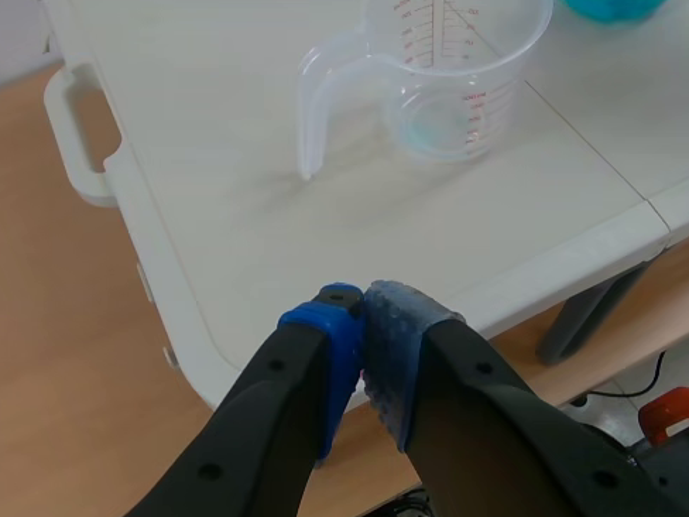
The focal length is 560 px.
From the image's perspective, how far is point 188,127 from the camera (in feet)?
1.24

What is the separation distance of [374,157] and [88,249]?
40.6 cm

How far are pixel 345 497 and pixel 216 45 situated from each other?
0.38m

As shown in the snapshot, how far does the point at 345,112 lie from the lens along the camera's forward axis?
14.85 inches

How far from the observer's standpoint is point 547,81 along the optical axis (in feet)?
1.23

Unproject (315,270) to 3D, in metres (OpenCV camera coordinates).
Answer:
(-0.017, 0.007, 0.317)

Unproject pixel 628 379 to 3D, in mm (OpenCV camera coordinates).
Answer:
(597, 254, 1179)

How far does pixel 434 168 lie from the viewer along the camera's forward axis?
0.35 meters

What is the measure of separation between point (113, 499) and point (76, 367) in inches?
5.51

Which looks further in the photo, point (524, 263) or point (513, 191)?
point (513, 191)

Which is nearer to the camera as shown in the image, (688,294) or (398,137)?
(398,137)

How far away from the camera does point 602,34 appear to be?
0.39 meters

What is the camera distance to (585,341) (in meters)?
0.47

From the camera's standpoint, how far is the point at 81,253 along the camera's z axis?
0.61 metres

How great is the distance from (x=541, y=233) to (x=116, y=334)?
430 millimetres

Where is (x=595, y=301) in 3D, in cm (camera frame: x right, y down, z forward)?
(17.1, 3.0, 38.7)

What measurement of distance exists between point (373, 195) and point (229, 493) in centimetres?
28.7

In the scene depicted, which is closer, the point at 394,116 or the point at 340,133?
the point at 394,116

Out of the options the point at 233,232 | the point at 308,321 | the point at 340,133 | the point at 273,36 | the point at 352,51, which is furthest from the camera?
the point at 273,36

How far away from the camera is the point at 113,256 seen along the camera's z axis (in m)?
0.60

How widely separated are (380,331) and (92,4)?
18.01 inches

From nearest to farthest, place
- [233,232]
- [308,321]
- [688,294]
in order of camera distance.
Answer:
[308,321]
[233,232]
[688,294]

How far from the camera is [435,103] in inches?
12.18
